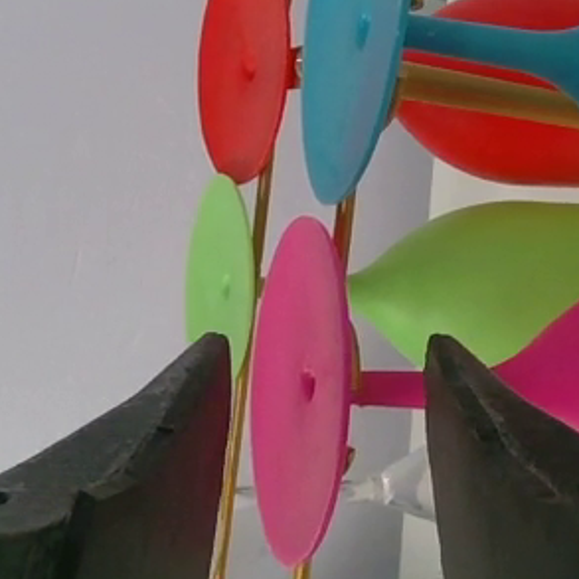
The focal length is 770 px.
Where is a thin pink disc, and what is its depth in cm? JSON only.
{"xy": [303, 348], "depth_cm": 17.6}
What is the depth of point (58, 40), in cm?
68.7
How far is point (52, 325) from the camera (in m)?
0.701
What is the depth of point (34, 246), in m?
0.690
